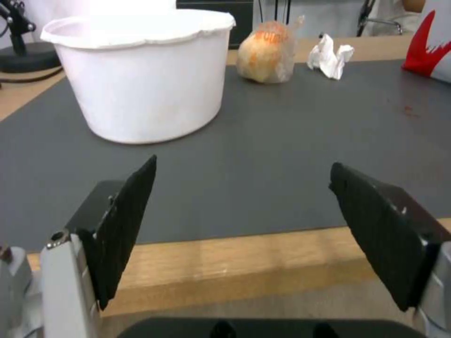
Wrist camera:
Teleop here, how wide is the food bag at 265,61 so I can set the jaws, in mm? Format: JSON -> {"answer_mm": 95}
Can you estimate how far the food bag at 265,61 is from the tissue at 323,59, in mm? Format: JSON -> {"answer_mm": 140}
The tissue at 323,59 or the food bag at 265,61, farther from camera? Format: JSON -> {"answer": "tissue"}
